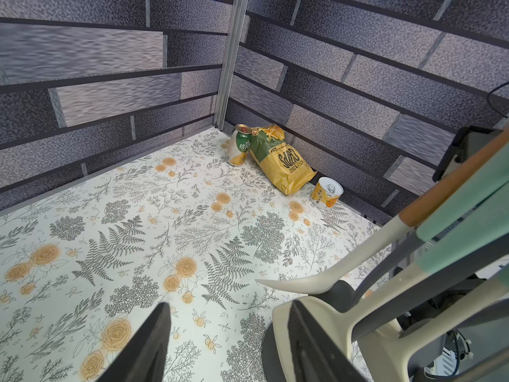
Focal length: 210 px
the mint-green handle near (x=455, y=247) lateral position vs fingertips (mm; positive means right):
+152
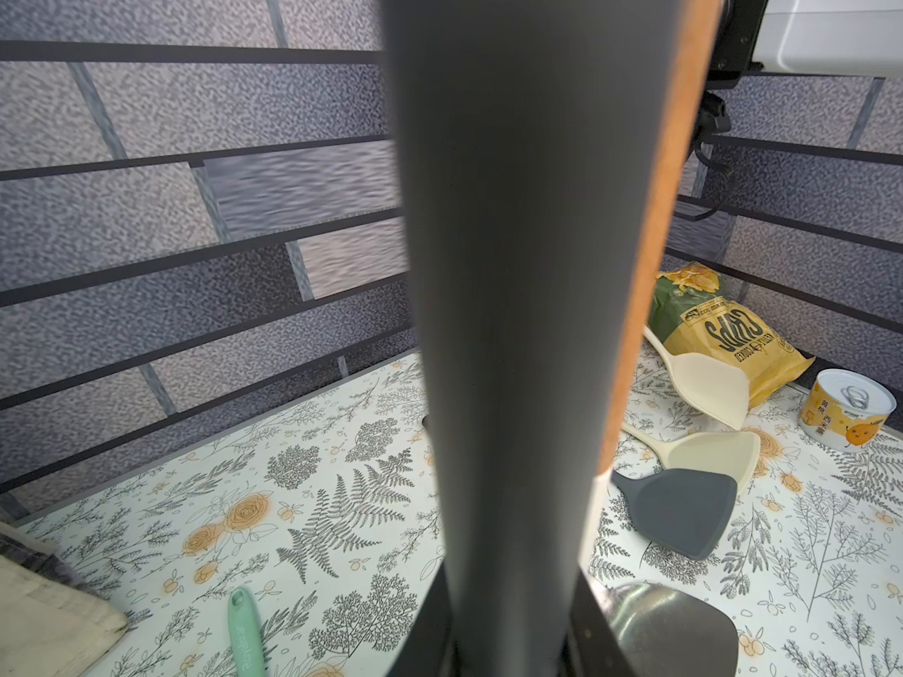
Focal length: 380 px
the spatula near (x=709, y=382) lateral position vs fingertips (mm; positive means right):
+252
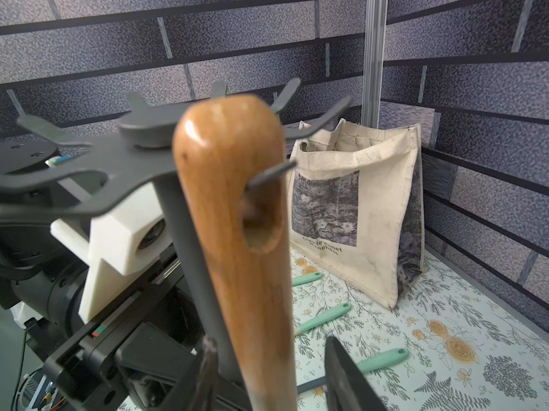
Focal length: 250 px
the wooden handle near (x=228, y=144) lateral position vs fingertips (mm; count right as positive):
-11
